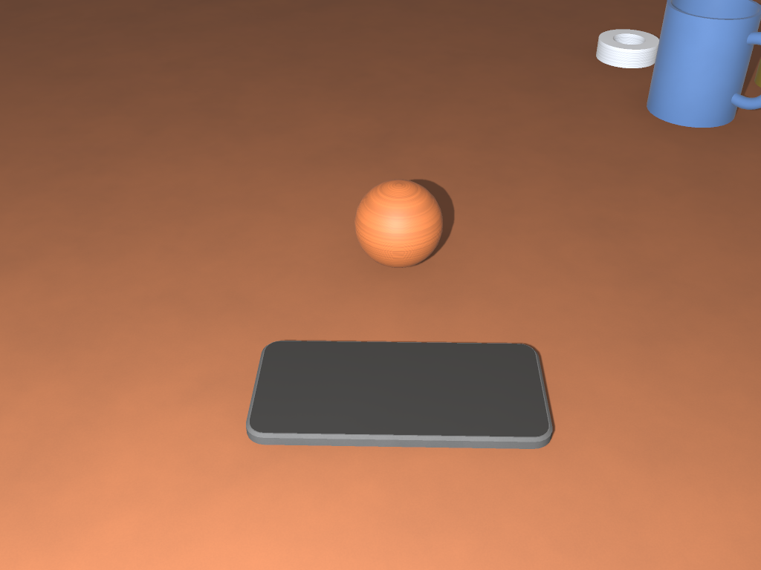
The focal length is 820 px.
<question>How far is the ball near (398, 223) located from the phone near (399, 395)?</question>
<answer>roughly 11.8 centimetres</answer>
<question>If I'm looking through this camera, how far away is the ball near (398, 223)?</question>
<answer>It's about 49.6 centimetres away.</answer>
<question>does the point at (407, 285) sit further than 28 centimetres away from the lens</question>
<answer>yes</answer>
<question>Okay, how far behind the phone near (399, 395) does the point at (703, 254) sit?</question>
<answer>Around 11.8 centimetres deeper.</answer>
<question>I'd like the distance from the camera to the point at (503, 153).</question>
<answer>About 66.4 centimetres.</answer>
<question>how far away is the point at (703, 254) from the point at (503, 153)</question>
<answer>Around 18.8 centimetres, point to point.</answer>
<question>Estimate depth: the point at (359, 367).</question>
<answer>Approximately 44.3 centimetres.</answer>
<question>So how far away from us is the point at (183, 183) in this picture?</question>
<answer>About 62.7 centimetres from the camera.</answer>
